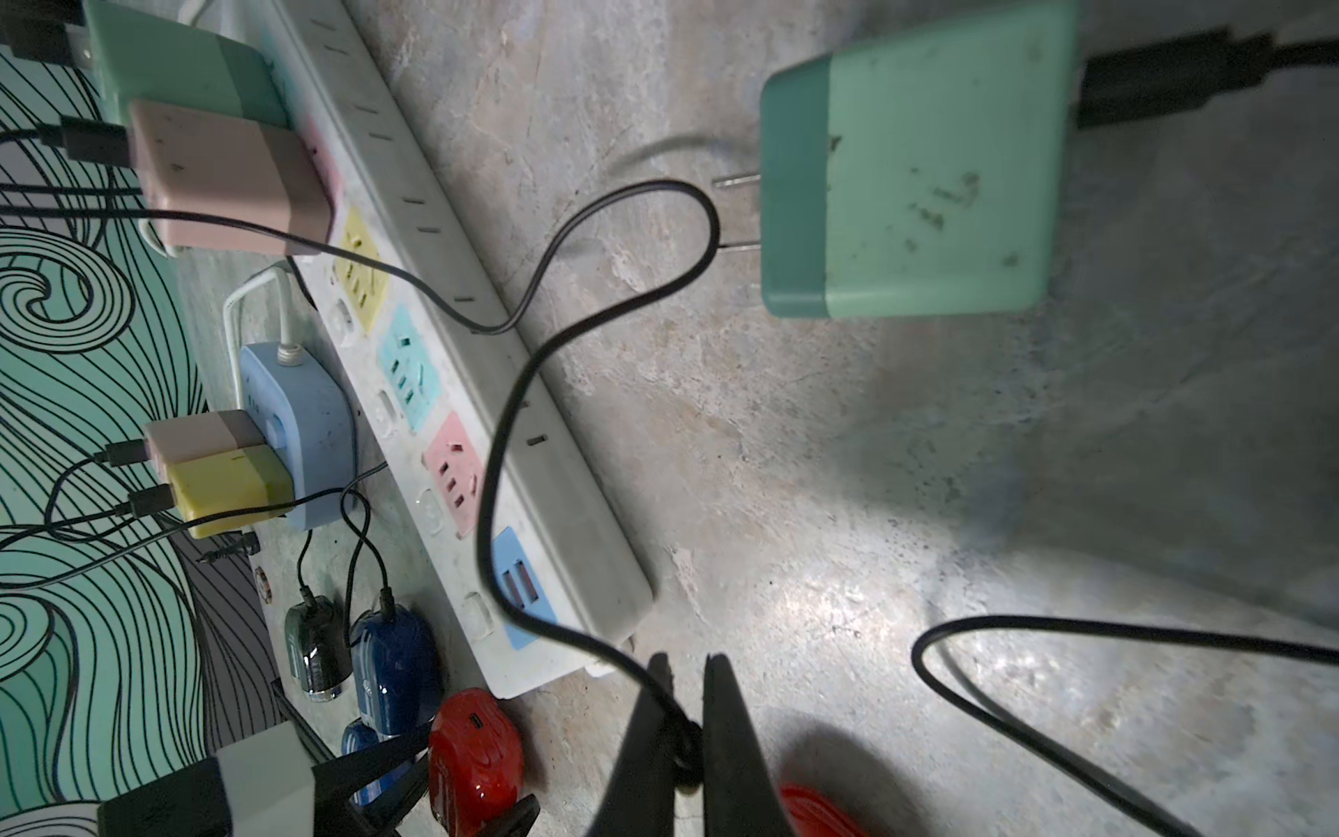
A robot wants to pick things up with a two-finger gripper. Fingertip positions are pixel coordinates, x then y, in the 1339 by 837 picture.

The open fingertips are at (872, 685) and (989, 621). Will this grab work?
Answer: Yes

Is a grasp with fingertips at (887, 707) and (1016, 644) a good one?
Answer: Yes

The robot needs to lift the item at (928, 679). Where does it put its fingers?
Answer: [[904, 695], [990, 654]]

